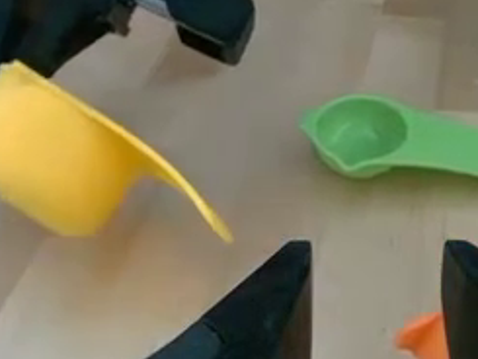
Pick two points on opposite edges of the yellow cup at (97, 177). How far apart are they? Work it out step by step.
Actual size ≈ 5.8 cm
Opposite edges: (62, 233), (128, 131)
Apparent size = √((128 - 62)² + (233 - 131)²) = 121 px
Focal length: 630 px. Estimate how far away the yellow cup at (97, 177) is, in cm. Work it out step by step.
Distance from the camera = focal length · actual size / apparent size = 630 · 5.8 / 121 = 30.2 cm
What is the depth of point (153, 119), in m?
0.389
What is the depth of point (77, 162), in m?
0.287
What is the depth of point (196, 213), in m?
0.331
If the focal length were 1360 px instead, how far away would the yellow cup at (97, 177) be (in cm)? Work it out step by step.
Distance from the camera = focal length · actual size / apparent size = 1360 · 5.8 / 121 = 65.2 cm
